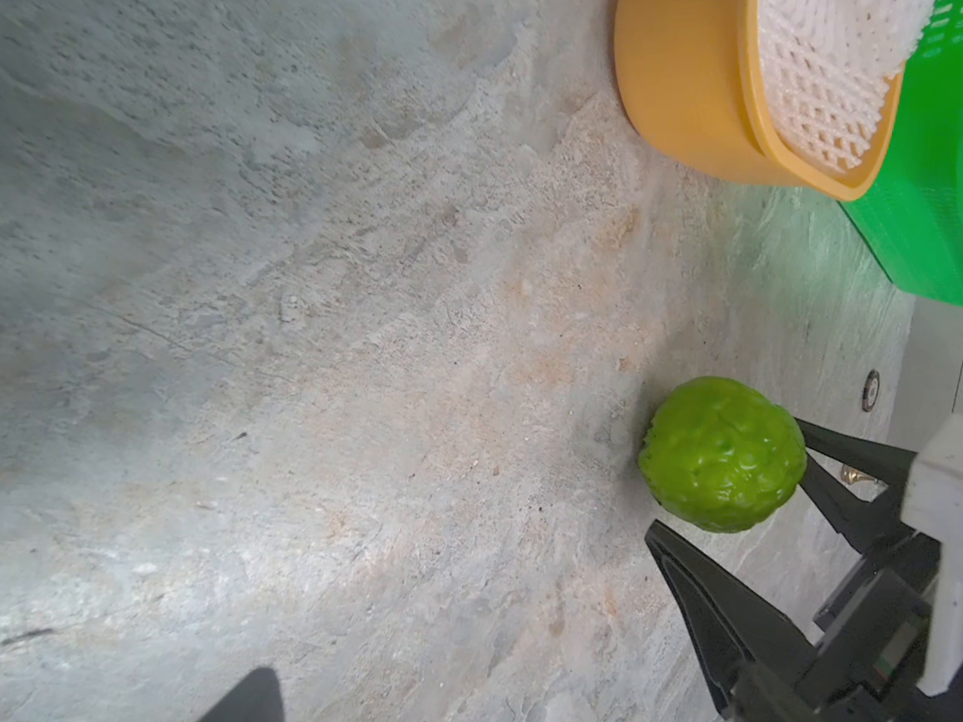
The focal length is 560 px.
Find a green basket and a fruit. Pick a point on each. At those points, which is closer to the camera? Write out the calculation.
Green basket: pixel (955, 207), depth ≈ 31.0 cm
Fruit: pixel (722, 460), depth ≈ 24.9 cm
Comparison: 24.9 < 31.0
Answer: fruit
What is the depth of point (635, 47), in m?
0.213
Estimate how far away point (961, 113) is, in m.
0.275
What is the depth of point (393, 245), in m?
0.175
